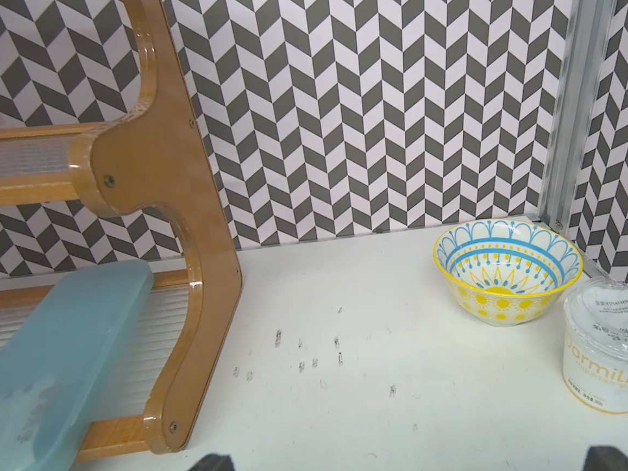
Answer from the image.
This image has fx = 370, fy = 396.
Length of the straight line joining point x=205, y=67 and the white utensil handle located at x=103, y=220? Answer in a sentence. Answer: No white utensil handle in view, so I can't say.
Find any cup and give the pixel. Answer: x=622, y=347
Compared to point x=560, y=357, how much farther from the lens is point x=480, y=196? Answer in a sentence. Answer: Point x=480, y=196 is farther by 23.0 cm.
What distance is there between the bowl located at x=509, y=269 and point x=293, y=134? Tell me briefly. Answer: approx 28.7 cm
